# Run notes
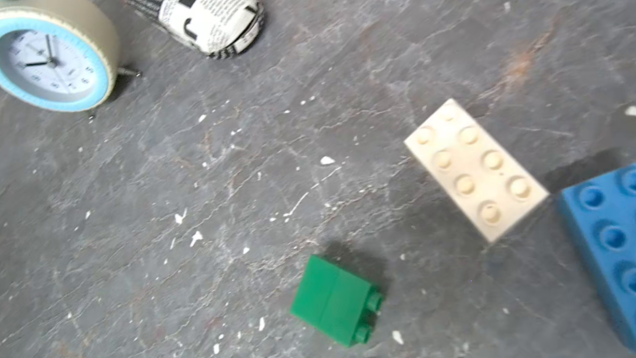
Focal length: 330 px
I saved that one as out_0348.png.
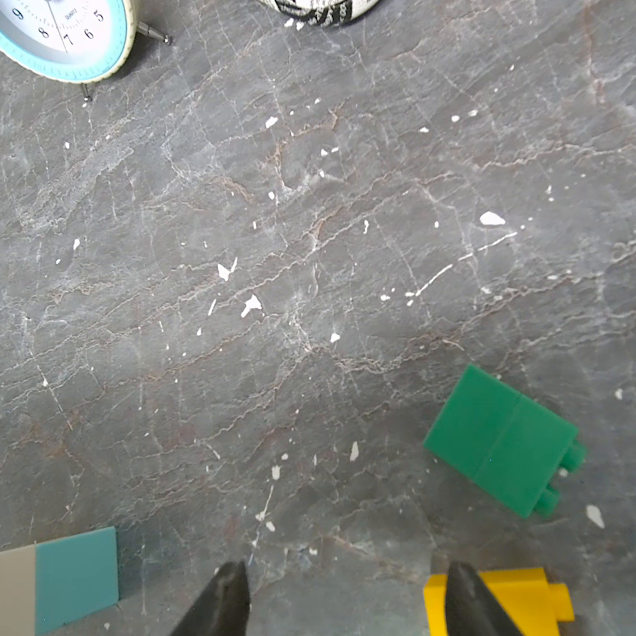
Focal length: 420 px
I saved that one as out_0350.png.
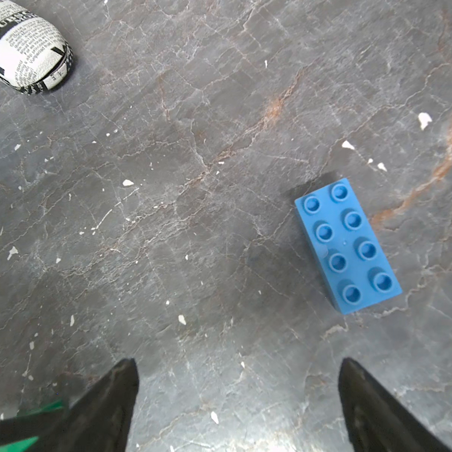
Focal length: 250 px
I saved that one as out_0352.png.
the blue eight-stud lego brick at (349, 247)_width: 3.3 centimetres
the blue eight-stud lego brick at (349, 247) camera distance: 13.6 centimetres
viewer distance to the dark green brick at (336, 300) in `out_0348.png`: 16.8 centimetres
